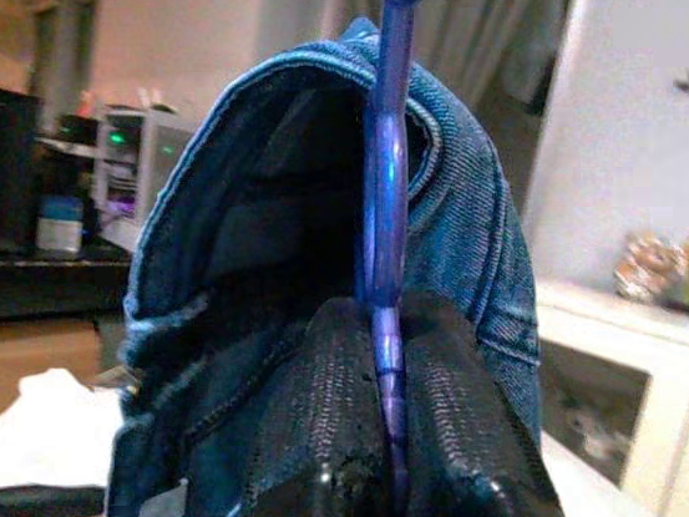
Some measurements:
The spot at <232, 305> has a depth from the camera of 169 mm.
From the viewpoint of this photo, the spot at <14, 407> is 553 mm away.
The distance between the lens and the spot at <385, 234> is 84 mm.
